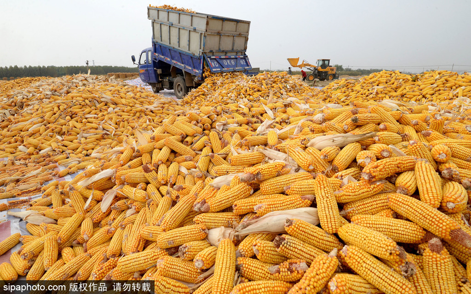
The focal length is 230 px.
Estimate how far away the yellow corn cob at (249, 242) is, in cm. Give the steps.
Edge pixels: (241, 256), (269, 233)
Real size ≈ 31.3 cm
Apparent size = sqrt((269 - 241)^2 + (256 - 233)^2) = 36 px
Depth = focal length * real size / apparent size = 230 * 31.3 / 36 = 200.0 cm
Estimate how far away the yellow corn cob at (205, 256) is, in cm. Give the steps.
Edge pixels: (193, 263), (217, 248)
Real size ≈ 24.4 cm
Apparent size = sqrt((217 - 193)^2 + (263 - 248)^2) = 28 px
Depth = focal length * real size / apparent size = 230 * 24.4 / 28 = 200.4 cm
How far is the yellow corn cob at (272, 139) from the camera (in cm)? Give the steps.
Edge pixels: (271, 130), (271, 147)
Real size ≈ 24.7 cm
Apparent size = 147 - 130 = 17 px
Depth = focal length * real size / apparent size = 230 * 24.7 / 17 = 334.2 cm
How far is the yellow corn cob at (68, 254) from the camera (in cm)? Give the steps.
Edge pixels: (64, 247), (70, 261)
Real size ≈ 18.6 cm
Apparent size = sqrt((70 - 64)^2 + (261 - 247)^2) = 15 px
Depth = focal length * real size / apparent size = 230 * 18.6 / 15 = 285.2 cm
